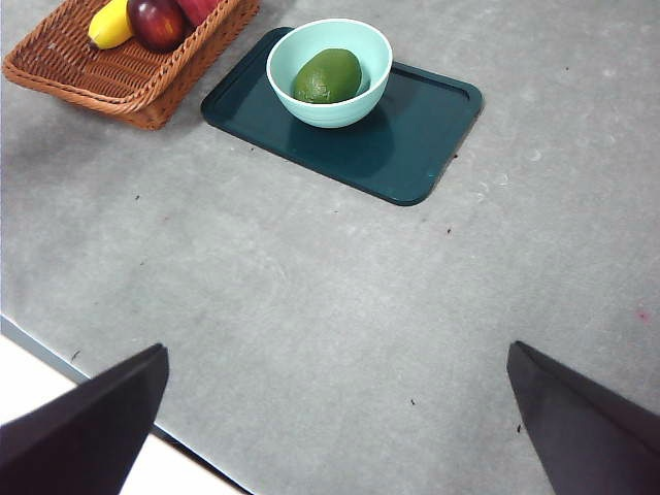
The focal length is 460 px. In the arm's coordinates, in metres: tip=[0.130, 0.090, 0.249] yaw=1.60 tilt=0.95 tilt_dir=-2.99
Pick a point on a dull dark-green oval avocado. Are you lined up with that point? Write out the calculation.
Dull dark-green oval avocado: at (328, 75)
Where the gripper would land if it went straight down: (388, 472)
Error right in the image ≈ -0.037 m
Error up in the image ≈ 0.331 m
Image right, in the arm's axes = (cos(yaw), sin(yaw)) = (cos(1.60), sin(1.60)) = (-0.029, 1.000)
Image up, in the arm's axes = (-sin(yaw), cos(yaw)) = (-1.000, -0.029)
Move = error right × image right + error up × image up = -0.037 × (-0.029, 1.000) + 0.331 × (-1.000, -0.029) = (-0.330, -0.047) m
Goal = tip + move = (0.130, 0.090) + (-0.330, -0.047) = (-0.200, 0.043) m
Distance to move = √((-0.330)² + (-0.047)²) = 0.333 m
Lined up (within 0.02 m)? 0.333 ≥ 0.02, so no
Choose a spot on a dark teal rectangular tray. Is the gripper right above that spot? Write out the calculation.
Dark teal rectangular tray: at (413, 135)
Where the gripper would land if it went straight down: (388, 472)
Error right in the image ≈ 0.039 m
Error up in the image ≈ 0.299 m
Image right, in the arm's axes = (cos(yaw), sin(yaw)) = (cos(1.60), sin(1.60)) = (-0.029, 1.000)
Image up, in the arm's axes = (-sin(yaw), cos(yaw)) = (-1.000, -0.029)
Move = error right × image right + error up × image up = 0.039 × (-0.029, 1.000) + 0.299 × (-1.000, -0.029) = (-0.300, 0.030) m
Goal = tip + move = (0.130, 0.090) + (-0.300, 0.030) = (-0.170, 0.120) m
Distance to move = √((-0.300)² + 0.030²) = 0.301 m
Lined up (within 0.02 m)? 0.301 ≥ 0.02, so no
